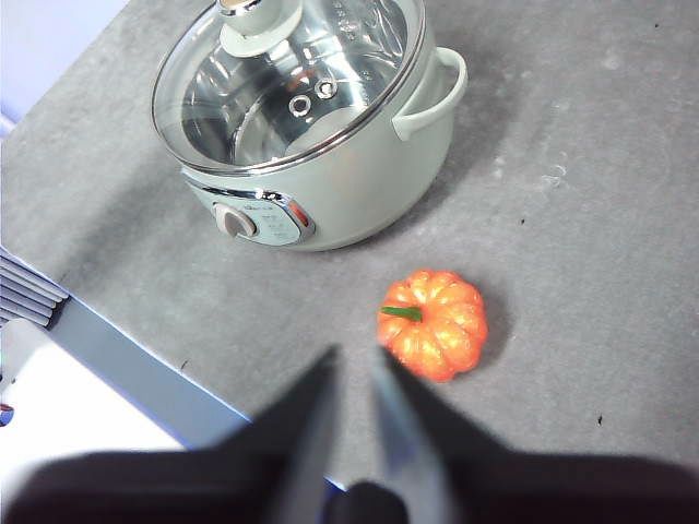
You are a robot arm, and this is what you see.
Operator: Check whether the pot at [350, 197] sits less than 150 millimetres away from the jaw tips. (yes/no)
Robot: No
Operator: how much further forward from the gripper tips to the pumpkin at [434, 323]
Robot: Roughly 186 millimetres
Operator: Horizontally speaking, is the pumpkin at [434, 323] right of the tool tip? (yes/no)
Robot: Yes
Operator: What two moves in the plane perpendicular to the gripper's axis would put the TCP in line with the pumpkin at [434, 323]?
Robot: 53 millimetres to the right; 92 millimetres down
